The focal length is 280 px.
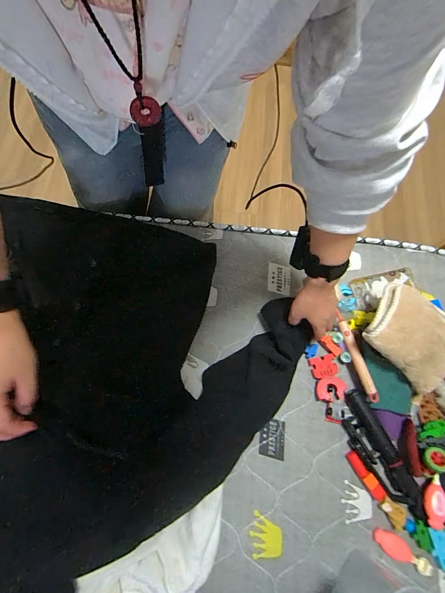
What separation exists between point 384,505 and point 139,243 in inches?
27.01

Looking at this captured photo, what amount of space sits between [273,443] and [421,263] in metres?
0.512

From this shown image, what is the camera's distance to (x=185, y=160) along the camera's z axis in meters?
0.504

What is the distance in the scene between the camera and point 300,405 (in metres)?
0.544

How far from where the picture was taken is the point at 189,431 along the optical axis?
0.504 m

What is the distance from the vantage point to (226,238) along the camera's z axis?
0.650 metres

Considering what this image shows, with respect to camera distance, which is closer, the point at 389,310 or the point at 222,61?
the point at 222,61

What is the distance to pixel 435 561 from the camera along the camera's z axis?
0.462 m

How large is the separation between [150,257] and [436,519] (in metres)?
0.705

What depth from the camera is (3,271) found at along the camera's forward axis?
0.324 meters

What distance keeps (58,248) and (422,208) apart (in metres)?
1.432

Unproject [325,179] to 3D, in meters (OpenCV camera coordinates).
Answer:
(0.110, -0.125, 0.300)

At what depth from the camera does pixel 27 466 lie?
0.425 metres

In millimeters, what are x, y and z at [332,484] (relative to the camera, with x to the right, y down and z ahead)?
(197, 338, 503)

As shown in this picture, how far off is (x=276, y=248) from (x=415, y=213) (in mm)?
987

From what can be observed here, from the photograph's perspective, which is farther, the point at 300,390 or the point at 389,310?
the point at 300,390

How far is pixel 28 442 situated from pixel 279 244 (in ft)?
1.941

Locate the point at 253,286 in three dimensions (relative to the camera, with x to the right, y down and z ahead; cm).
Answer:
(6.7, -2.2, 61.4)

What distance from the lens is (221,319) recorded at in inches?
23.29

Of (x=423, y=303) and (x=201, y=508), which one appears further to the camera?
(x=423, y=303)

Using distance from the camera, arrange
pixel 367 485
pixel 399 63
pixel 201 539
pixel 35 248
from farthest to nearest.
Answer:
pixel 35 248 → pixel 367 485 → pixel 201 539 → pixel 399 63

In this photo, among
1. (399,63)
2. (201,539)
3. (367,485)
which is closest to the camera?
(399,63)

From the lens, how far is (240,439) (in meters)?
0.493
